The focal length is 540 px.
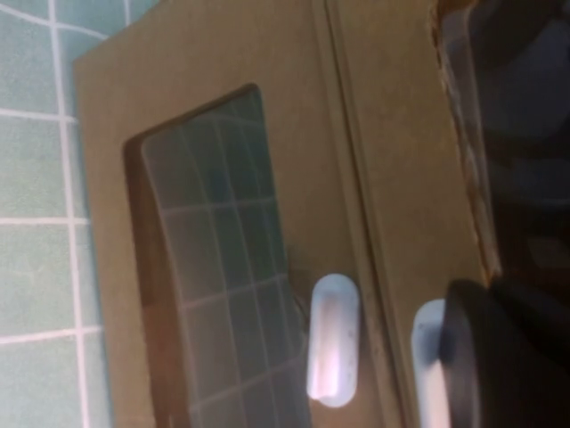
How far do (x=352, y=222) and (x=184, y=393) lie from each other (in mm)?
118

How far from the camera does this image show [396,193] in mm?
152

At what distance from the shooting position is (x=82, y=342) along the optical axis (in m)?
0.243

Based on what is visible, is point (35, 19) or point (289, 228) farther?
point (35, 19)

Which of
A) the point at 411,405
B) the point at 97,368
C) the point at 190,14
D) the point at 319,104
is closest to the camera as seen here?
the point at 411,405

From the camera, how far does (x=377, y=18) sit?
0.156 metres

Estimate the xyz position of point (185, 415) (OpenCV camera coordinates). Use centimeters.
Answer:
(-3.9, 8.3, 23.0)

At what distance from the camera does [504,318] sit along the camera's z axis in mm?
92

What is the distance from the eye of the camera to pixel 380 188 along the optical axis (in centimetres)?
15.5

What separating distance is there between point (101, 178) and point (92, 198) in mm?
12

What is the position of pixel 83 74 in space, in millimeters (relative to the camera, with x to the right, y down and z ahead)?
(-92, -69, 256)

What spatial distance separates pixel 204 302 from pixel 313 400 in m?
0.075

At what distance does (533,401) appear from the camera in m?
0.060

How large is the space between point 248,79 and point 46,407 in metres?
0.158

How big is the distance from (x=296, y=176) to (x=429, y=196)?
5.1cm

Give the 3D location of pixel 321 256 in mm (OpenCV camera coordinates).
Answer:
(14, 12, 174)

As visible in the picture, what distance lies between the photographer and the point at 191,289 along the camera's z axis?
234 mm

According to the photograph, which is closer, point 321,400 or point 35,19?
point 321,400

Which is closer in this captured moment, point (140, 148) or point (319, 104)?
point (319, 104)

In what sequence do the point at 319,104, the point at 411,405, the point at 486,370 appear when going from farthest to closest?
the point at 319,104 → the point at 411,405 → the point at 486,370

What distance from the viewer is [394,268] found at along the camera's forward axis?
0.152 metres

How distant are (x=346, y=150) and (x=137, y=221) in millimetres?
111

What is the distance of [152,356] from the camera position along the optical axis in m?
0.229
